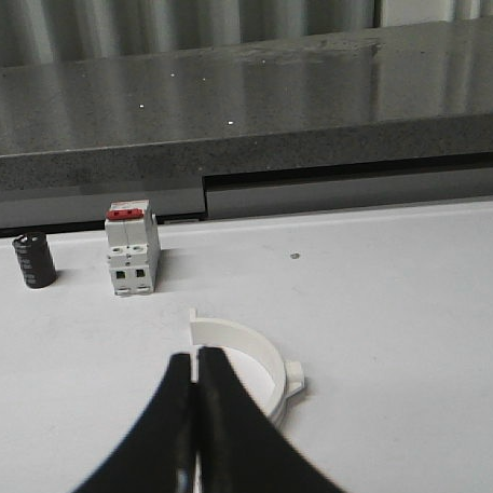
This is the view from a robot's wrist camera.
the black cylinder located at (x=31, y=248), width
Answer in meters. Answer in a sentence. The real width of the black cylinder located at (x=31, y=248) is roughly 0.029 m.
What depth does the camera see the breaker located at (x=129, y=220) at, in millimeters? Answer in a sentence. Seen from the camera, the breaker located at (x=129, y=220) lies at a depth of 457 mm.
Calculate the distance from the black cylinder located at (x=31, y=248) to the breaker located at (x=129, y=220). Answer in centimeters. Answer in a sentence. The segment joining the black cylinder located at (x=31, y=248) and the breaker located at (x=129, y=220) has a length of 10.0 cm.
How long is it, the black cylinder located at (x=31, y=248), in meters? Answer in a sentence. The object referred to as the black cylinder located at (x=31, y=248) is roughly 0.052 m long.
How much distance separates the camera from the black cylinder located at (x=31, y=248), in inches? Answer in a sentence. The black cylinder located at (x=31, y=248) has a depth from the camera of 19.1 in.
